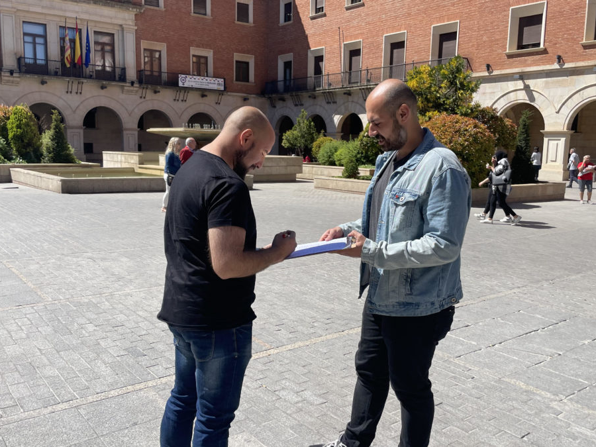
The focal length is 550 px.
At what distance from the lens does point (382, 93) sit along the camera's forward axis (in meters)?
2.39

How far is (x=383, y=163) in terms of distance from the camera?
9.18 ft

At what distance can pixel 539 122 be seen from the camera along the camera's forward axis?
1161 inches

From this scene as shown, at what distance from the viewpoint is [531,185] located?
16.1 m

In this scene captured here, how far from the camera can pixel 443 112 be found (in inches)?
645

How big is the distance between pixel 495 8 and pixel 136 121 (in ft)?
67.5

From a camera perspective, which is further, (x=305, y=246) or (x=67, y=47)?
(x=67, y=47)

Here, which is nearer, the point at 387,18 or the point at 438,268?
the point at 438,268

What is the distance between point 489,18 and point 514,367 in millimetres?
25432

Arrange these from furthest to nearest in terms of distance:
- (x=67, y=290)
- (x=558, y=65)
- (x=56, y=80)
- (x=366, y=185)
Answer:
(x=56, y=80) > (x=558, y=65) > (x=366, y=185) > (x=67, y=290)

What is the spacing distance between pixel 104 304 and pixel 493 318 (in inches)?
142

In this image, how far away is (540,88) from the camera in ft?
80.1

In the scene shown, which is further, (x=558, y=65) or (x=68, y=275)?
(x=558, y=65)

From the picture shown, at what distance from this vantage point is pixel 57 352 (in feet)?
13.1

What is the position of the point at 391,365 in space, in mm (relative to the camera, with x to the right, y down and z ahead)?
(415, 628, 2457)

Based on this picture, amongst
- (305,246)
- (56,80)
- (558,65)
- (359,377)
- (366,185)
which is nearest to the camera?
(305,246)

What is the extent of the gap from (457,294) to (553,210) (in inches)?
508

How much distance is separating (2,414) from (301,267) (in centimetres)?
431

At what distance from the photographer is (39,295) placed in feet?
17.8

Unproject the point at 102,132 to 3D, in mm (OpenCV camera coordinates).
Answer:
(-12992, -6044, 36938)

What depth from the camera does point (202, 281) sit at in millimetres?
2102

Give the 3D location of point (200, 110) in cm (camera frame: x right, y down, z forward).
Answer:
(-624, -723, 3541)

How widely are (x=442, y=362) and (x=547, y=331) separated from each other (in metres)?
1.33
